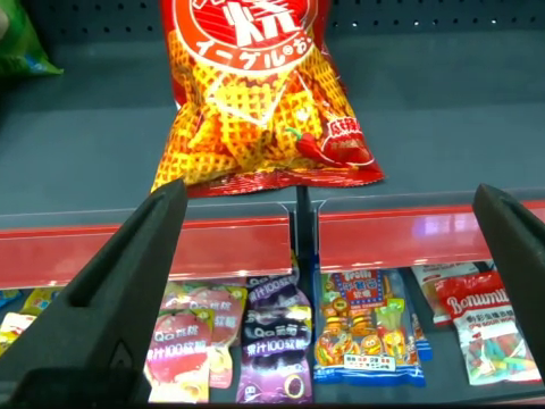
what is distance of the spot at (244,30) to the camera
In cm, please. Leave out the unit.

21.6

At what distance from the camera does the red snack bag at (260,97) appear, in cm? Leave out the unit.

21.4

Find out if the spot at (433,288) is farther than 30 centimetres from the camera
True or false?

True.

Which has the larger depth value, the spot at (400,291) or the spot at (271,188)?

spot at (400,291)

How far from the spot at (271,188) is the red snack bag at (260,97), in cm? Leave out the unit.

5.7

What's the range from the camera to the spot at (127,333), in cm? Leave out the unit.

8.4

